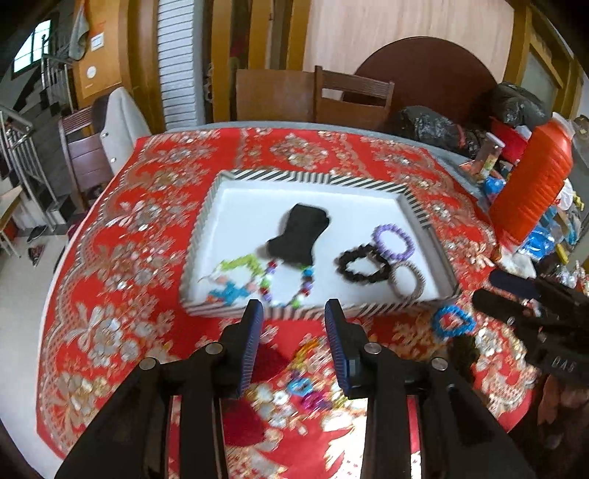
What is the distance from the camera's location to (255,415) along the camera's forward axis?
166 millimetres

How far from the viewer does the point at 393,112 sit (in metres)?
0.890

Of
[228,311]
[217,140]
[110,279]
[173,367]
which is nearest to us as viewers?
[173,367]

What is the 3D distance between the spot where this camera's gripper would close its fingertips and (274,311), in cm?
8.4

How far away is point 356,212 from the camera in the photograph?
0.354 m

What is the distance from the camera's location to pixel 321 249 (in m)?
0.298

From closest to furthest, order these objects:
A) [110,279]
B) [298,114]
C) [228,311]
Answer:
1. [228,311]
2. [110,279]
3. [298,114]

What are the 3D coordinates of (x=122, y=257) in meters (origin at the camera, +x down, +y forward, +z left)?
(0.014, 0.257, 0.249)

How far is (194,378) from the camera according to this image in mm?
59

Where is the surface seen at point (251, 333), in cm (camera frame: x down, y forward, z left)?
(3.9, 9.8, 2.0)

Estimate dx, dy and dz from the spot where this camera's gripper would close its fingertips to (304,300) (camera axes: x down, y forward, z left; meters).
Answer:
(0.024, 0.117, -0.010)

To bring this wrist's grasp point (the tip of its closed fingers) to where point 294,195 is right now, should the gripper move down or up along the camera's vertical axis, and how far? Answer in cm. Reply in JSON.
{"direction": "up", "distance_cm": 11.9}

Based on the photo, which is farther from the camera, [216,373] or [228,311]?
[228,311]

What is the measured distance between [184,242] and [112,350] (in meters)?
0.177

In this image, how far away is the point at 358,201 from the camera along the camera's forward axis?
373mm

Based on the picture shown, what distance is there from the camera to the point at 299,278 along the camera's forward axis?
26.6 cm

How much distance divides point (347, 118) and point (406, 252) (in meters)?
0.843

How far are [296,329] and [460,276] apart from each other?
0.277 m

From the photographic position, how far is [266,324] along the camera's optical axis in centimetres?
22.8

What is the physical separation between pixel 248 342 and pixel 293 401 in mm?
139

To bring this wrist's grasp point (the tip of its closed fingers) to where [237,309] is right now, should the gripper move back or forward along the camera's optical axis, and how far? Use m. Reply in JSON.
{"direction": "forward", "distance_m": 0.076}

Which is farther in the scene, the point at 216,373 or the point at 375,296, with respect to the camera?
the point at 375,296

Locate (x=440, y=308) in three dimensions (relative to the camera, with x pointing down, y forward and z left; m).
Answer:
(0.080, 0.246, -0.190)

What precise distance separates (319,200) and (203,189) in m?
0.202

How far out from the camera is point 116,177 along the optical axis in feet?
1.260

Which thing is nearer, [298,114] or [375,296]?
[375,296]

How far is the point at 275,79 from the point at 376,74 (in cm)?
53.8
